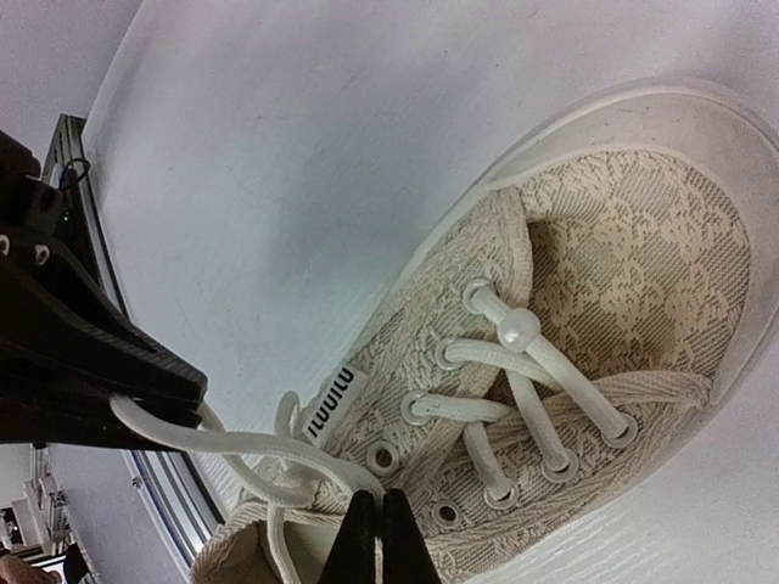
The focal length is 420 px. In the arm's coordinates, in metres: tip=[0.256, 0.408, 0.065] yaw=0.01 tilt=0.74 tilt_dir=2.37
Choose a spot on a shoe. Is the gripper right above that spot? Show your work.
Shoe: at (609, 243)
Where the gripper would land: (389, 502)
Gap right in the image ≈ 0.048 m
Gap up in the image ≈ 0.064 m
Image right, in the arm's axes = (cos(yaw), sin(yaw)) = (cos(0.01), sin(0.01)) = (1.000, 0.010)
Image up, in the arm's axes = (-sin(yaw), cos(yaw)) = (-0.010, 1.000)
Move = gap right × image right + gap up × image up = 0.048 × (1.000, 0.010) + 0.064 × (-0.010, 1.000) = (0.047, 0.064) m
New position = tip + move = (0.256, 0.408) + (0.047, 0.064) = (0.303, 0.472) m
Length of the move = √(0.047² + 0.064²) = 0.079 m
Lined up (within 0.02 m)? 0.079 ≥ 0.02, so no
